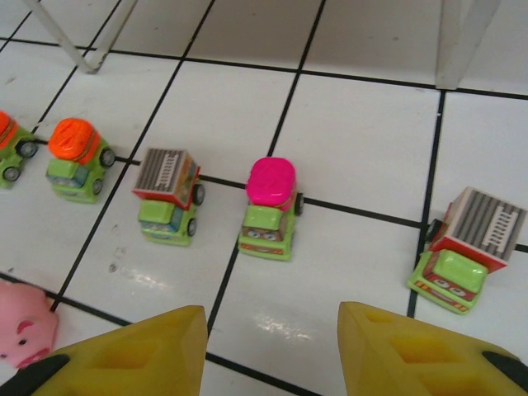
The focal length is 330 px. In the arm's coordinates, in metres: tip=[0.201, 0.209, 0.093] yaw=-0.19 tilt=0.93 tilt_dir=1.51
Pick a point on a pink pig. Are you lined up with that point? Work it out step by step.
Pink pig: at (28, 325)
Going straight down, the gripper lands at: (299, 338)
Offset right in the image ≈ -0.143 m
Offset up in the image ≈ 0.007 m
Image right, in the arm's axes = (cos(yaw), sin(yaw)) = (cos(-0.19), sin(-0.19)) = (0.982, -0.189)
Image up, in the arm's axes = (-sin(yaw), cos(yaw)) = (0.189, 0.982)
Move = offset right × image right + offset up × image up = -0.143 × (0.982, -0.189) + 0.007 × (0.189, 0.982) = (-0.139, 0.034) m
New position = tip + move = (0.201, 0.209) + (-0.139, 0.034) = (0.062, 0.243) m
Distance to move = √((-0.139)² + 0.034²) = 0.143 m
Lined up (within 0.02 m)? 0.143 ≥ 0.02, so no
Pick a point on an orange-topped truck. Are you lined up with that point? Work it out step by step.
Orange-topped truck: at (83, 154)
Going straight down, the gripper lands at: (299, 338)
Offset right in the image ≈ -0.130 m
Offset up in the image ≈ 0.110 m
Image right, in the arm's axes = (cos(yaw), sin(yaw)) = (cos(-0.19), sin(-0.19)) = (0.982, -0.189)
Image up, in the arm's axes = (-sin(yaw), cos(yaw)) = (0.189, 0.982)
Move = offset right × image right + offset up × image up = -0.130 × (0.982, -0.189) + 0.110 × (0.189, 0.982) = (-0.107, 0.133) m
New position = tip + move = (0.201, 0.209) + (-0.107, 0.133) = (0.094, 0.342) m
Distance to move = √((-0.107)² + 0.133²) = 0.171 m
Lined up (within 0.02 m)? 0.171 ≥ 0.02, so no
